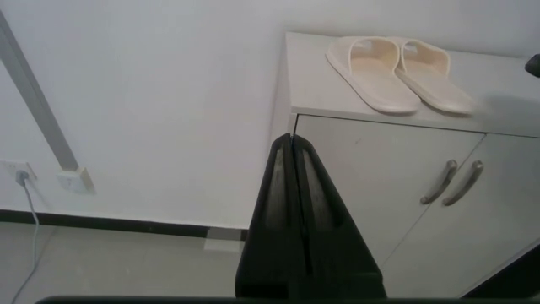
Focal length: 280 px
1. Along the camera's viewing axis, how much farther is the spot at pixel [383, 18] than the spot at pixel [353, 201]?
9.6 centimetres
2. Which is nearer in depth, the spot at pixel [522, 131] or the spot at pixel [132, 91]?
the spot at pixel [522, 131]
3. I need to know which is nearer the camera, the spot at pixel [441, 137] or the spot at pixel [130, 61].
the spot at pixel [441, 137]
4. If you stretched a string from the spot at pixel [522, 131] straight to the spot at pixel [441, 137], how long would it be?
10.7 centimetres
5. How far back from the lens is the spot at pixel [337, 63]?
39.4 centimetres
